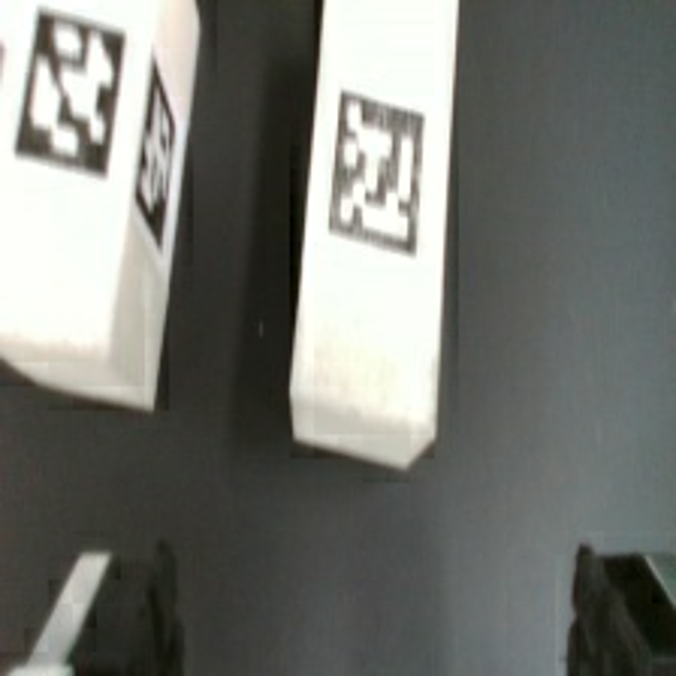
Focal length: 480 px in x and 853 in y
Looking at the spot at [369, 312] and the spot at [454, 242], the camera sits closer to the spot at [369, 312].
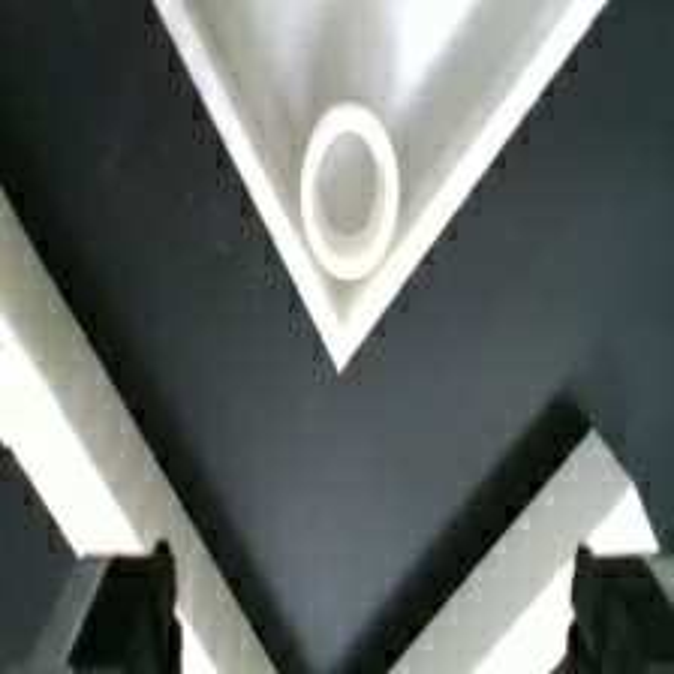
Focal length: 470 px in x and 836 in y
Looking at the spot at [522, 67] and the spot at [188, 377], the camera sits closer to the spot at [522, 67].
